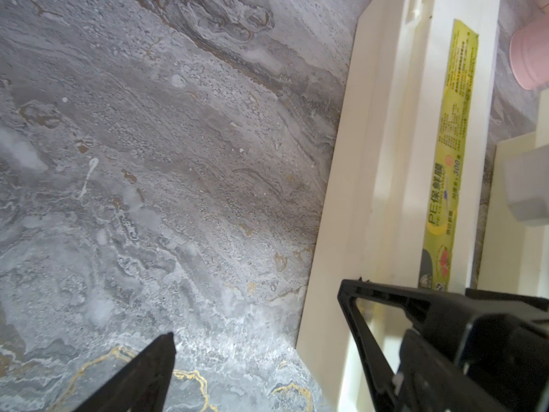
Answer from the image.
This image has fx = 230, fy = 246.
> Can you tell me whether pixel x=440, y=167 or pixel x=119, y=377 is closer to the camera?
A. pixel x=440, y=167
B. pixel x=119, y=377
B.
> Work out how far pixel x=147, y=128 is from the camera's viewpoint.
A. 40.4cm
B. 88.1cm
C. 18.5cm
C.
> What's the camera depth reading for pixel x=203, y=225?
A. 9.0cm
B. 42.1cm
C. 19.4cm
C.
